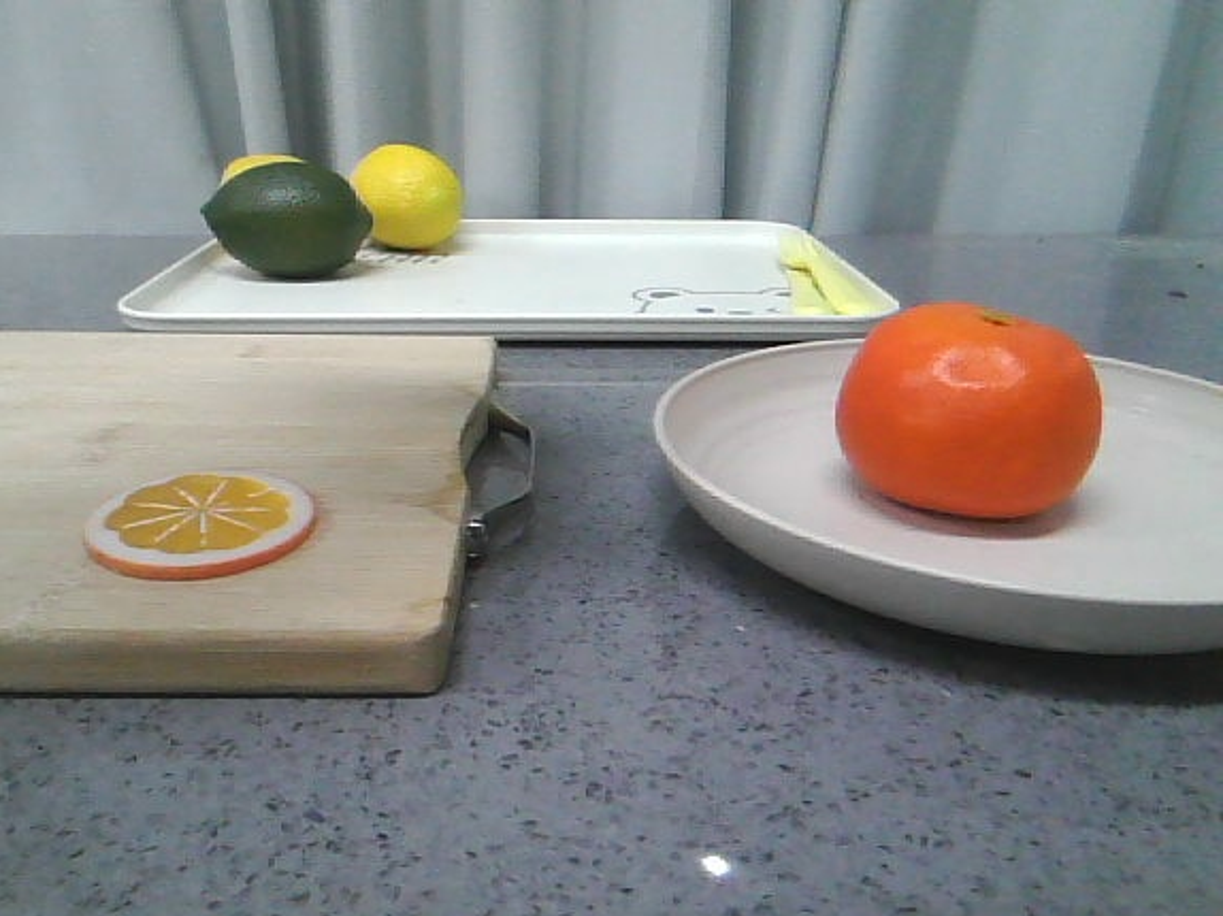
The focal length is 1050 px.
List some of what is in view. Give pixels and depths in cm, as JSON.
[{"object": "orange mandarin", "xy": [953, 407], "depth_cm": 28.0}, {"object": "green lime", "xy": [284, 220], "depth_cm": 57.3}]
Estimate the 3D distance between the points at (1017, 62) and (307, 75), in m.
0.533
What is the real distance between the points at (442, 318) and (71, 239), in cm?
42.3
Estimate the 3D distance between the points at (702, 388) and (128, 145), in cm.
54.2
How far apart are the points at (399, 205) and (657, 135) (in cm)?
20.6
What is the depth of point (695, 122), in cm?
72.4
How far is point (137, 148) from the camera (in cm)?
72.5
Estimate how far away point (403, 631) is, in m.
0.229
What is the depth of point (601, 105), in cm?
76.3
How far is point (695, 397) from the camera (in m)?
0.355
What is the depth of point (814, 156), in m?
0.740
